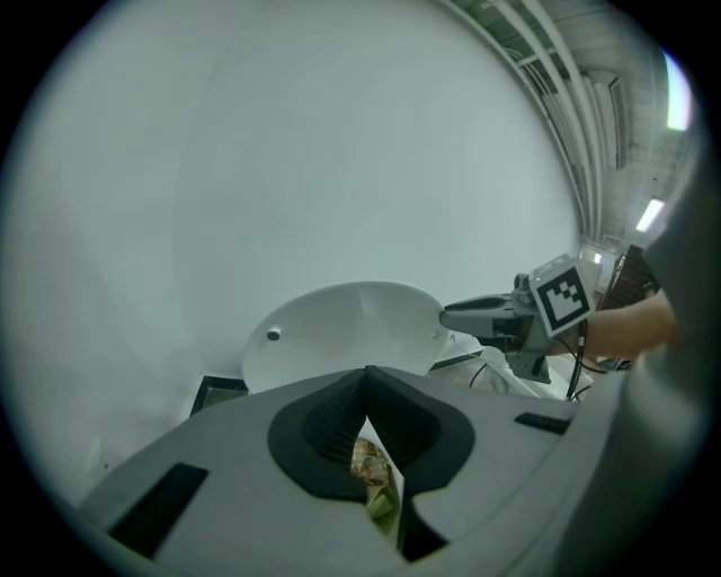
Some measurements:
The camera depth at pixel (460, 271) is 83.2 centimetres.
The camera sees pixel (483, 382) at a depth of 88.5 centimetres.
Between pixel (404, 253) and pixel (291, 215), the lens is nearest to pixel (291, 215).
Pixel (316, 136) appears at a camera distance of 43.5 centimetres.
The range from the camera to pixel (368, 246) is 63.4 centimetres.
